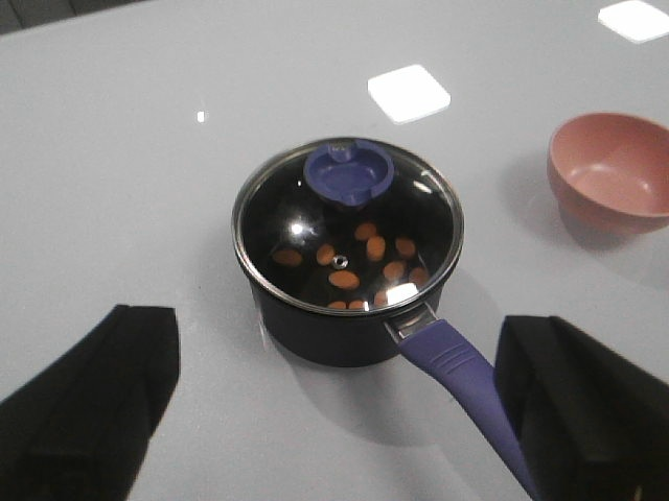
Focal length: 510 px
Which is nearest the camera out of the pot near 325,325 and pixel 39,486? Pixel 39,486
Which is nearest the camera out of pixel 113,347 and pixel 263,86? Pixel 113,347
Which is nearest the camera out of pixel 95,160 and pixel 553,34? Pixel 95,160
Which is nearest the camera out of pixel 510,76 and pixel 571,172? Pixel 571,172
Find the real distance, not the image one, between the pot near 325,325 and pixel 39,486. 27.8 cm
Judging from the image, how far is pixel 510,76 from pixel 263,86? 30.8 cm
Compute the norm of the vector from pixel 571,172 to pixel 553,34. 28.9 cm
